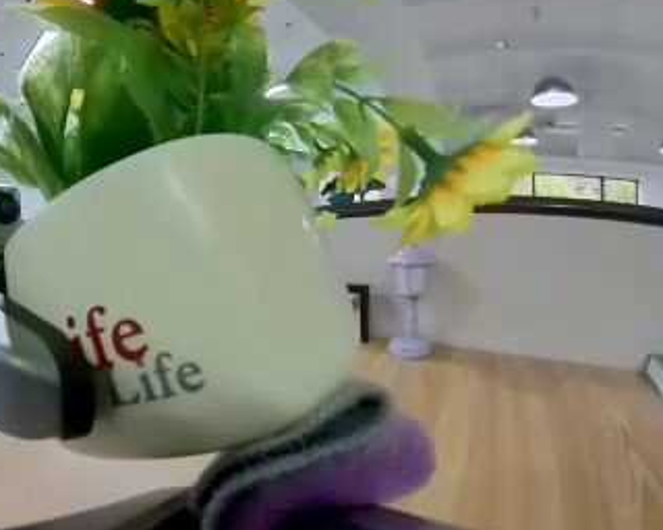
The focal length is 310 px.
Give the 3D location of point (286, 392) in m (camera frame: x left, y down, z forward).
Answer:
(0.009, 0.028, 0.064)

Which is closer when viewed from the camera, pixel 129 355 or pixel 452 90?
pixel 129 355

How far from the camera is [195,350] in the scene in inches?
2.17

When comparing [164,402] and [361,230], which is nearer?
[164,402]

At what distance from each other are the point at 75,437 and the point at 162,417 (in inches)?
0.93

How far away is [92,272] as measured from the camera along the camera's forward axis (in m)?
0.053

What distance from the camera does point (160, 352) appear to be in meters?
0.054

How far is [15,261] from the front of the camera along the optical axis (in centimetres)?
5.5

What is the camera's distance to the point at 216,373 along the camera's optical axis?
0.056m

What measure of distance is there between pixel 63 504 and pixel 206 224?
0.350 meters

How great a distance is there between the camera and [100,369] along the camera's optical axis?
0.171 feet

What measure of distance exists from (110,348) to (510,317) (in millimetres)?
588

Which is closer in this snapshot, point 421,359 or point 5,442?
point 5,442

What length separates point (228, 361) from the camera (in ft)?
0.186

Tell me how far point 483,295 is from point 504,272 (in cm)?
5.0

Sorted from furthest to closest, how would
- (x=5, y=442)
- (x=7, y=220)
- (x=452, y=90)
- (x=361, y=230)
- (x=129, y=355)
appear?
(x=452, y=90) → (x=361, y=230) → (x=5, y=442) → (x=7, y=220) → (x=129, y=355)

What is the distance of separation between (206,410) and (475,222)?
0.542 m

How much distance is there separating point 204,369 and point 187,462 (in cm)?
30.9

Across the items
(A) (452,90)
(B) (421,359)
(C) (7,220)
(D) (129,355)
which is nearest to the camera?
(D) (129,355)

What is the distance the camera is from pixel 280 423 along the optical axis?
0.077 metres

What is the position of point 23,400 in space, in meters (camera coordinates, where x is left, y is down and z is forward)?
(0.064, 0.027, 0.040)

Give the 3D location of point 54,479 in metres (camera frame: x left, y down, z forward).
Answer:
(0.293, 0.230, 0.197)

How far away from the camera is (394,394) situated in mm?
418
